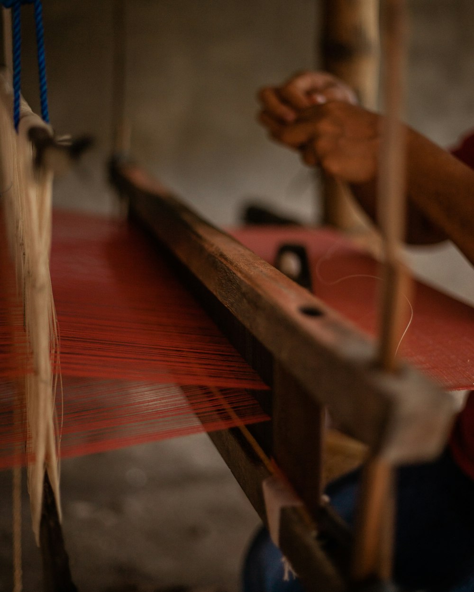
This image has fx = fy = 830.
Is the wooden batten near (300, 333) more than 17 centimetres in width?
No
